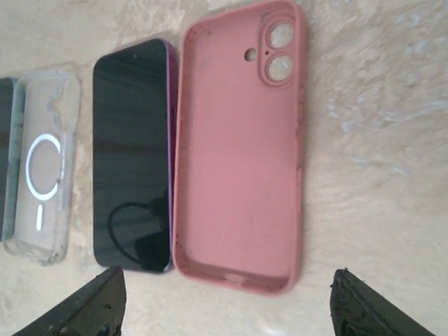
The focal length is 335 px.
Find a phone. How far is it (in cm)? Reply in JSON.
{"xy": [132, 152], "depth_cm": 21.8}
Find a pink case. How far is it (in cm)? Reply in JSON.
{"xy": [241, 149], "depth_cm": 18.6}
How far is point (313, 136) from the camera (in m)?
0.17
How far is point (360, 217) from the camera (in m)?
0.15
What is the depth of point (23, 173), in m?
0.29
